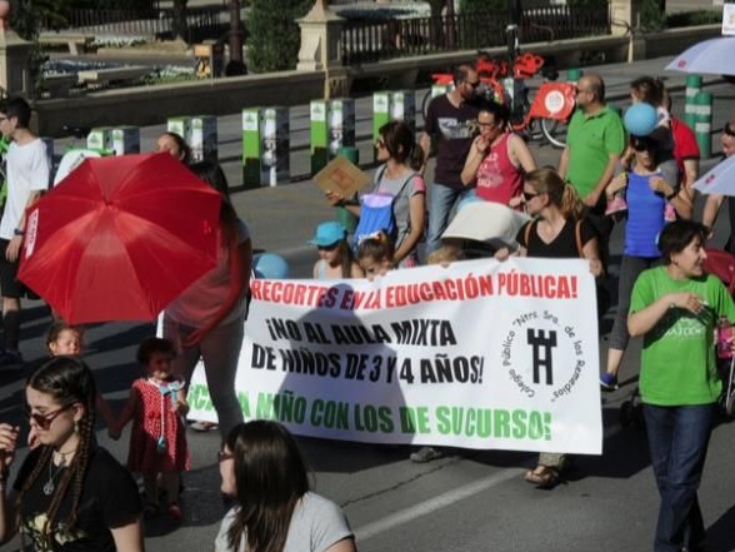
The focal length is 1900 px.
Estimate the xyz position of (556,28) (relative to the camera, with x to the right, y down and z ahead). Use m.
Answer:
(3.84, -5.02, 38.41)

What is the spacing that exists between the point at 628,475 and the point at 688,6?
47404 mm

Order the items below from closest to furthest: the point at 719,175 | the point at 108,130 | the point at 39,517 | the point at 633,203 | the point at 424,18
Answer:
the point at 39,517 < the point at 719,175 < the point at 633,203 < the point at 108,130 < the point at 424,18

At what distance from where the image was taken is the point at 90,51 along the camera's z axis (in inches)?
1762

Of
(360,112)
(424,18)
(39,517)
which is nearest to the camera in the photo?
(39,517)

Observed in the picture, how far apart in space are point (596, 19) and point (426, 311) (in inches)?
1144

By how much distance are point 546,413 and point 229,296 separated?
186 cm

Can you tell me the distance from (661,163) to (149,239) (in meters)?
4.43

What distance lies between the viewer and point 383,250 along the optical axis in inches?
434

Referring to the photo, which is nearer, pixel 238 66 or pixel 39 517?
pixel 39 517

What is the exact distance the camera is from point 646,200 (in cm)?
1171

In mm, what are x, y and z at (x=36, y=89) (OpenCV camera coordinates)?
(-4657, -2627, 27098)

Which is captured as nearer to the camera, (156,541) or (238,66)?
(156,541)

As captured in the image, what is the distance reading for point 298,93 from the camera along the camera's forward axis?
31.1 metres

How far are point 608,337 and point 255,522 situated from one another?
28.1ft

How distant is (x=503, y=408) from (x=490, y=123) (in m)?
3.39

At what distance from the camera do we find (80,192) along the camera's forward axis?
878 cm

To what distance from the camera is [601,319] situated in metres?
13.9

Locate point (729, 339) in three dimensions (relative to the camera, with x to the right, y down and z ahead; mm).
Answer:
(1698, 299, 8854)

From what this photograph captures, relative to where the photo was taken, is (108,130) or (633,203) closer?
(633,203)

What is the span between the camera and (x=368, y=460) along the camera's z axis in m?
11.0

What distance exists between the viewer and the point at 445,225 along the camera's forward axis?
14335mm

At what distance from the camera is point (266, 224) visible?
19769 mm
